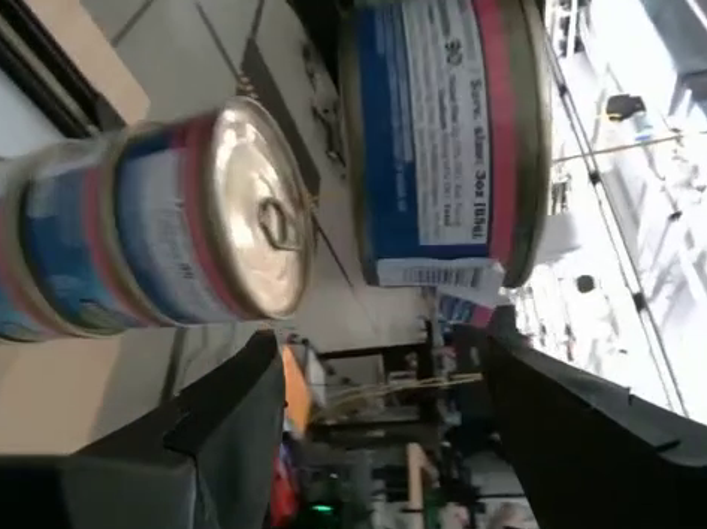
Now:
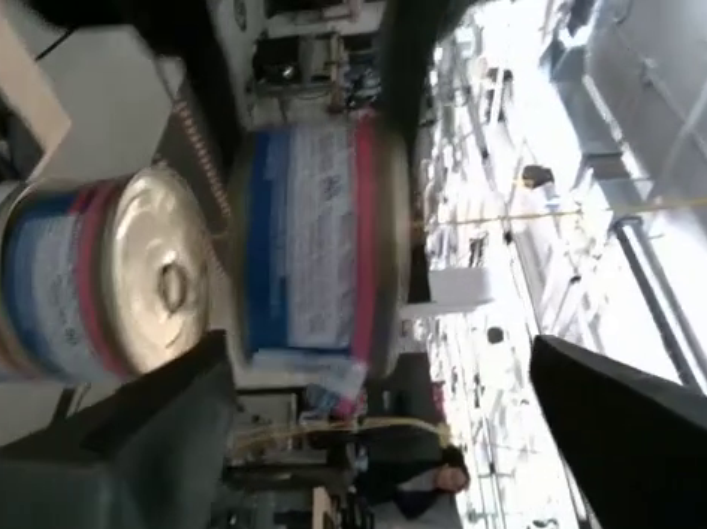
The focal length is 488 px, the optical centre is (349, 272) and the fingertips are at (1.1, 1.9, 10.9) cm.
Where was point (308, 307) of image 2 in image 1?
[440, 195]
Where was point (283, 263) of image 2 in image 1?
[407, 147]
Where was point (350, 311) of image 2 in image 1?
[486, 197]
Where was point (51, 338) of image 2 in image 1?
[167, 278]
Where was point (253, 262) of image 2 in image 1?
[373, 152]
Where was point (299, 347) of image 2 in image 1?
[430, 247]
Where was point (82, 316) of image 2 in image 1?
[195, 252]
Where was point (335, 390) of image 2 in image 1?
[470, 299]
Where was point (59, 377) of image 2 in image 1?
[178, 318]
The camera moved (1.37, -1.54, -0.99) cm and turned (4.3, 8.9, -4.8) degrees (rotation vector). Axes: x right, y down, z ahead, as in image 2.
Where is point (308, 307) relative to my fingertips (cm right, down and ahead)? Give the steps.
Same point in image 1: (440, 195)
Lens distortion: small
Without the rotation = (440, 195) rotated by (-4.3, -8.9, 4.8) degrees = (367, 238)
Shift in y = 238 − 307 = -69 px
Pixels from centre = 238 − 272 = -34 px
Depth = (focal length × move down − pixels from centre × move ahead) / shift = (488 × (-1.54) − (-34) × (-0.99)) / (-69) = (-751.52 − 33.66) / (-69) = -785.18 / (-69) = 11.4 cm
Right of the camera = (x − centre x) × depth / focal length = (308 − 349) × 11.4 / 488 = -1.0 cm
Down from the camera = (y − centre y) × depth / focal length = (307 − 272) × 11.4 / 488 = 0.8 cm
From the fingertips = (right, down, depth) − fingertips = (-1.0, 0.8, 11.4) − (1.1, 1.9, 10.9) = (-2.1, -1.1, 0.5) cm
Between the fingers? maybe
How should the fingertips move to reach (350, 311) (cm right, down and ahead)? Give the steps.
Same point in image 1: (486, 197)
Lens distortion: small
Without the rotation = (486, 197) rotated by (-4.3, -8.9, 4.8) degrees = (410, 244)
Shift in y = 244 − 311 = -67 px
Pixels from centre = 244 − 272 = -28 px
Depth = (focal length × move down − pixels from centre × move ahead) / shift = (488 × (-1.54) − (-28) × (-0.99)) / (-67) = (-751.52 − 27.72) / (-67) = -779.24 / (-67) = 11.6 cm
Right of the camera = (x − centre x) × depth / focal length = (350 − 349) × 11.6 / 488 = 0.0 cm
Down from the camera = (y − centre y) × depth / focal length = (311 − 272) × 11.6 / 488 = 0.9 cm
From the fingertips = (right, down, depth) − fingertips = (0.0, 0.9, 11.6) − (1.1, 1.9, 10.9) = (-1.1, -1.0, 0.7) cm
Between the fingers? maybe
